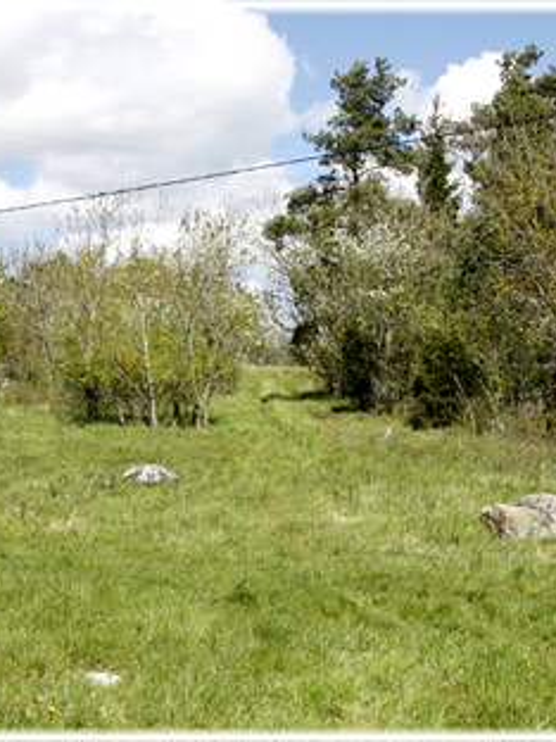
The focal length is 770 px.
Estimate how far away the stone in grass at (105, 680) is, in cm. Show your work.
Edges: (84, 677), (120, 681)
Physical span ≈ 21.1 cm
Span in the image = √((120 - 84)² + (681 - 677)²) = 36 px
Distance = focal length · physical span / span in the image = 770 · 21.1 / 36 = 451.3 cm
